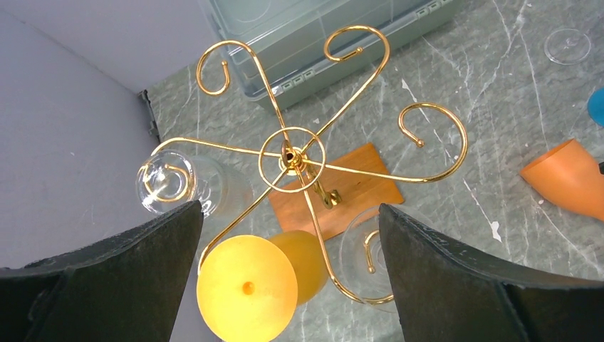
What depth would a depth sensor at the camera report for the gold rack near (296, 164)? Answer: approximately 253 mm
